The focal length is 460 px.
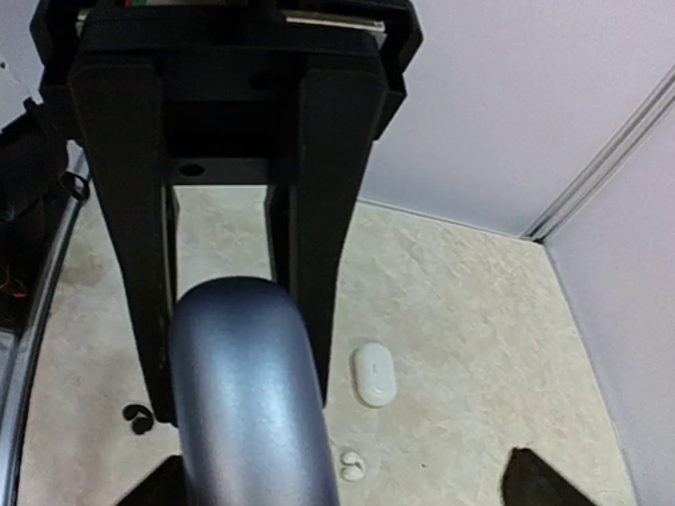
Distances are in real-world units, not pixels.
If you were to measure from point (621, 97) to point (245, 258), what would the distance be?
1.908ft

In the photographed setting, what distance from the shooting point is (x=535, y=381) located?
0.534 metres

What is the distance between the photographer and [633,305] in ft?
1.891

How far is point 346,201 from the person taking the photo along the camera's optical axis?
0.323 feet

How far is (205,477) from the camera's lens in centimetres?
6.6

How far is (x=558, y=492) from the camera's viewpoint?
70 mm

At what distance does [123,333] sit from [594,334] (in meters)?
0.653

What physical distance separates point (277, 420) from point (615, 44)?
2.124ft

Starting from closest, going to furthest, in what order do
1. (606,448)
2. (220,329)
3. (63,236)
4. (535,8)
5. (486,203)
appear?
(220,329), (63,236), (535,8), (606,448), (486,203)

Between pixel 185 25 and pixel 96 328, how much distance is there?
0.352m

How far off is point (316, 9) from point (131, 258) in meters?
0.073

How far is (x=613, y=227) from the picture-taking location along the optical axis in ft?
2.074

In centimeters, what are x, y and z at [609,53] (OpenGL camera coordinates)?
(37.0, 27.1, -50.2)

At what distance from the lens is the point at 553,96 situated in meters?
0.559

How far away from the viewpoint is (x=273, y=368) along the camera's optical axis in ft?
0.246

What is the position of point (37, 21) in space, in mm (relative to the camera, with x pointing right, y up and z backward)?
(-71, 54, -82)

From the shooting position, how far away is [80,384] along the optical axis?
0.329 m

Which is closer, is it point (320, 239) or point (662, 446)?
point (320, 239)

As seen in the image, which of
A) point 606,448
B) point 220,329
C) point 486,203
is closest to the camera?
point 220,329

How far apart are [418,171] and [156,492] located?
0.620 m

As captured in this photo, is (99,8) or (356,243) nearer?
(99,8)

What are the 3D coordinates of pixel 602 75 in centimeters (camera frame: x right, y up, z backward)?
(37.3, 25.0, -53.1)

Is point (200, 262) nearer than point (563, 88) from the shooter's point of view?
Yes
